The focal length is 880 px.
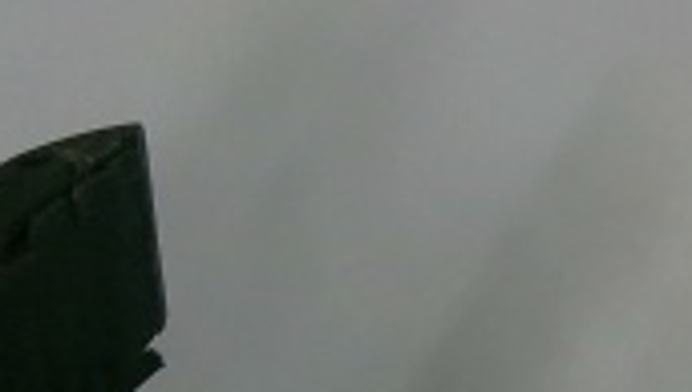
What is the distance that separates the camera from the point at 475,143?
25.7 cm

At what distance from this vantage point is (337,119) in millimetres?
265

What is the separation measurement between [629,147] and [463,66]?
0.056 metres

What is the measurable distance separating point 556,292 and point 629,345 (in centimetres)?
2.4

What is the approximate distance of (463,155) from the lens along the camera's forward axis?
25.7cm

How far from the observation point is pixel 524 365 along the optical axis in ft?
0.771

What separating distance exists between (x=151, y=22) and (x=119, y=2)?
13 mm

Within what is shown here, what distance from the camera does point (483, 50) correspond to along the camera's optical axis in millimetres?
267

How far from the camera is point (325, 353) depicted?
24.3cm

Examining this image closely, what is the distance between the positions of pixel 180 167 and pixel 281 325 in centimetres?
5.6

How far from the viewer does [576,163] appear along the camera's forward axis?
25.1cm

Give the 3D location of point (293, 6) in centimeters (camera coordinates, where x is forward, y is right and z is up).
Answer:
(27.9, -1.6, 6.0)

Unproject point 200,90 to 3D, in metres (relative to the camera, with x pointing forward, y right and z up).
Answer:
(0.273, -0.042, 0.032)

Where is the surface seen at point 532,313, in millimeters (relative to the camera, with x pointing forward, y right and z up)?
(239, 51, -32)

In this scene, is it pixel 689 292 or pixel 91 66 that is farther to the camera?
pixel 91 66

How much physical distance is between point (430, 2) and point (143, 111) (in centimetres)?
9.3

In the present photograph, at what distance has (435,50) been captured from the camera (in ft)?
0.881

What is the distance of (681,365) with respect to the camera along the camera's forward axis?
230 millimetres

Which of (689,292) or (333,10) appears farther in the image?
(333,10)

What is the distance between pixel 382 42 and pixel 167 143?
70 millimetres
